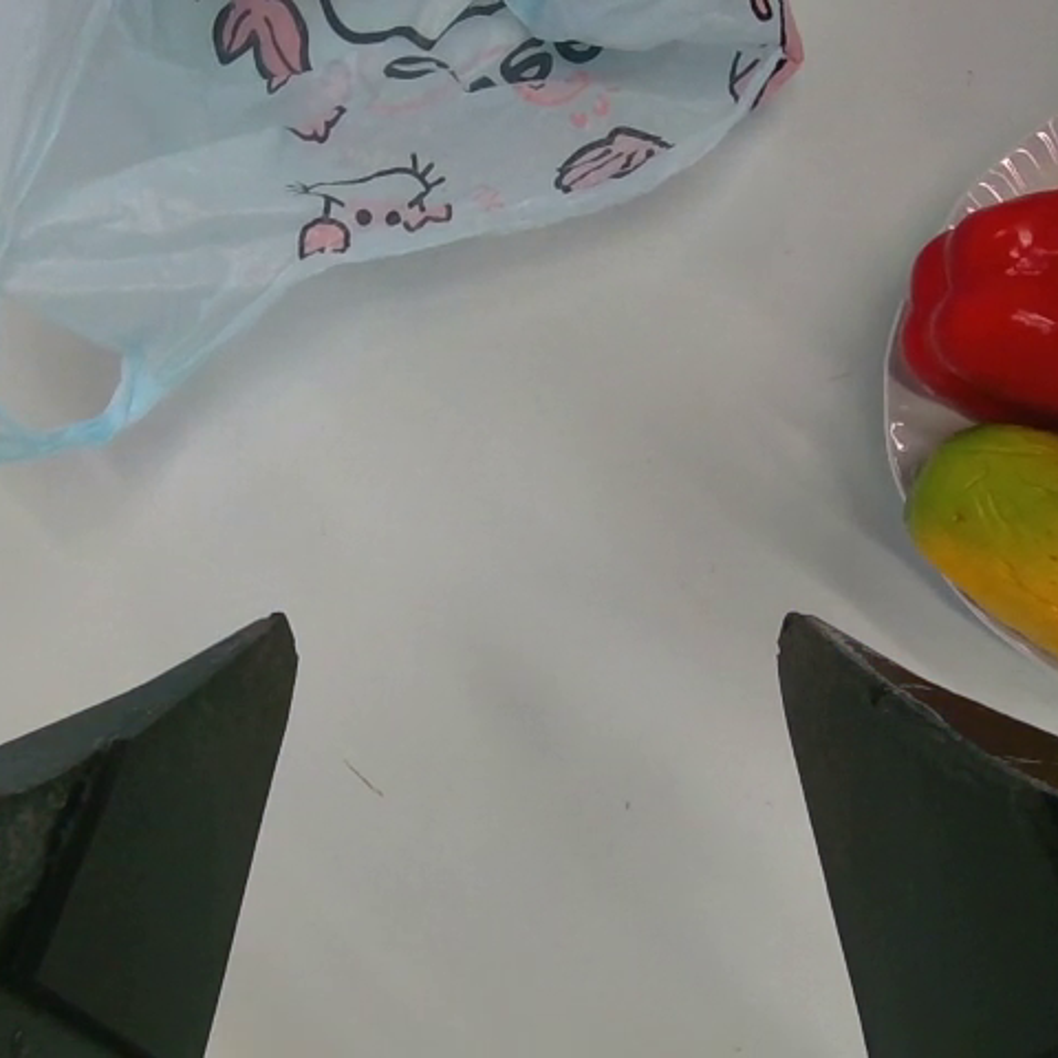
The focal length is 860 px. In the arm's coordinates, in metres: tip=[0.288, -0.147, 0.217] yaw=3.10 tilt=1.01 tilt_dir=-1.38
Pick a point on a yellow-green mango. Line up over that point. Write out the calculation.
Yellow-green mango: pixel (1052, 530)
Spot straight below the gripper: (719, 623)
Offset right in the image ≈ 0.102 m
Offset up in the image ≈ 0.025 m
Image right, in the arm's axes = (cos(yaw), sin(yaw)) = (cos(3.10), sin(3.10)) = (-0.999, 0.042)
Image up, in the arm's axes = (-sin(yaw), cos(yaw)) = (-0.042, -0.999)
Move = offset right · image right + offset up · image up = 0.102 · (-0.999, 0.042) + 0.025 · (-0.042, -0.999) = (-0.103, -0.021) m
New position = tip + move = (0.288, -0.147) + (-0.103, -0.021) = (0.185, -0.168) m
Length of the move = √((-0.103)² + (-0.021)²) = 0.105 m
Lined up before moving (within 0.02 m)? 0.105 ≥ 0.02, so no
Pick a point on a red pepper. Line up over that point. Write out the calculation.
Red pepper: pixel (1048, 303)
Spot straight below the gripper: (719, 623)
Offset right in the image ≈ 0.103 m
Offset up in the image ≈ 0.084 m
Image right, in the arm's axes = (cos(yaw), sin(yaw)) = (cos(3.10), sin(3.10)) = (-0.999, 0.042)
Image up, in the arm's axes = (-sin(yaw), cos(yaw)) = (-0.042, -0.999)
Move = offset right · image right + offset up · image up = 0.103 · (-0.999, 0.042) + 0.084 · (-0.042, -0.999) = (-0.106, -0.080) m
New position = tip + move = (0.288, -0.147) + (-0.106, -0.080) = (0.182, -0.227) m
Length of the move = √((-0.106)² + (-0.080)²) = 0.133 m
Lined up before moving (within 0.02 m)? 0.133 ≥ 0.02, so no
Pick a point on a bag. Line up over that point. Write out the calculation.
Bag: pixel (126, 166)
Spot straight below the gripper: (719, 623)
Offset right in the image ≈ -0.209 m
Offset up in the image ≈ 0.177 m
Image right, in the arm's axes = (cos(yaw), sin(yaw)) = (cos(3.10), sin(3.10)) = (-0.999, 0.042)
Image up, in the arm's axes = (-sin(yaw), cos(yaw)) = (-0.042, -0.999)
Move = offset right · image right + offset up · image up = -0.209 · (-0.999, 0.042) + 0.177 · (-0.042, -0.999) = (0.201, -0.186) m
New position = tip + move = (0.288, -0.147) + (0.201, -0.186) = (0.489, -0.333) m
Length of the move = √(0.201² + (-0.186)²) = 0.274 m
Lined up before moving (within 0.02 m)? 0.274 ≥ 0.02, so no
